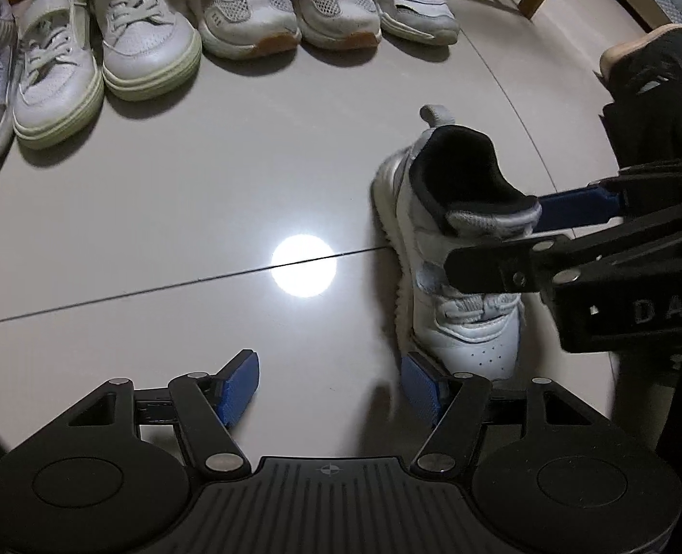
which of the surface at 225,540 and the surface at 60,131 does the camera see from farther away
Answer:
The surface at 60,131.
how far away is the surface at 294,336 from the camera in this shot
Report lengths in cm.
Answer:
18.8 cm.
Estimate the distance from the camera to the surface at 32,373. Report lengths in cm.
Answer:
14.6 cm.
Camera distance of the surface at 61,361? Report lengths in cm.
Answer:
15.3 cm.
At what distance from the camera does the surface at 83,192 appear? Report lengths in cm.
Answer:
18.1 cm.
